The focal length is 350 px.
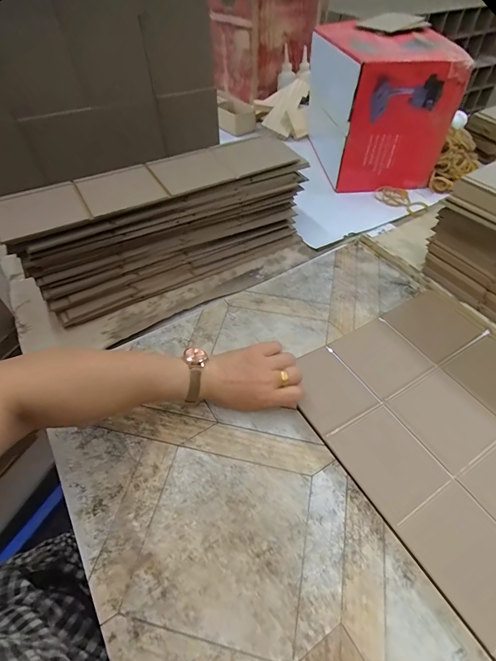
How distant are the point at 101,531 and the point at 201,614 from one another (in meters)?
0.128

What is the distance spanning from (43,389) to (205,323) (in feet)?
0.873

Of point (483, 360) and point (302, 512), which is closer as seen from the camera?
point (302, 512)

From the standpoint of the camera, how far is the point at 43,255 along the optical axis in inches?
18.04

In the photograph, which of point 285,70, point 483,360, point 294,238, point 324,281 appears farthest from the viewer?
point 285,70

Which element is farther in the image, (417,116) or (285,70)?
(285,70)

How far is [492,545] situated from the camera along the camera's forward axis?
352 millimetres

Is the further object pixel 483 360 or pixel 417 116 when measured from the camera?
pixel 417 116

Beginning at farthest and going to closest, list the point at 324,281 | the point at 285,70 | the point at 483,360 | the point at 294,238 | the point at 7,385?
the point at 285,70 > the point at 294,238 > the point at 324,281 > the point at 483,360 > the point at 7,385

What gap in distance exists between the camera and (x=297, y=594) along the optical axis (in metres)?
0.326

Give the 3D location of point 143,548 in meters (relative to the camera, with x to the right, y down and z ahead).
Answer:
(-0.106, 0.220, 0.350)

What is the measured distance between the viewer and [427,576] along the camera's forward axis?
335 mm

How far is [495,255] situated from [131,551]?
583 millimetres

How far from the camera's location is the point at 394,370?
0.482 m

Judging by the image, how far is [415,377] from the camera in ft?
1.560

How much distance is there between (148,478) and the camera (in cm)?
39.5

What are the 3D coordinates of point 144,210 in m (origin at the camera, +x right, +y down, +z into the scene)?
(-0.146, -0.169, 0.491)

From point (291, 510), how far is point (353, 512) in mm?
66

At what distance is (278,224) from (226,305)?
0.201 meters

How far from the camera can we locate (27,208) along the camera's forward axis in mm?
507

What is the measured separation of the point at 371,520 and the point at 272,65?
1.284 metres

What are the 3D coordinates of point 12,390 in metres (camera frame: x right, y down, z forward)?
(-0.206, 0.052, 0.304)

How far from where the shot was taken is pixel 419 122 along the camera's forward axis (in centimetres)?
70.3
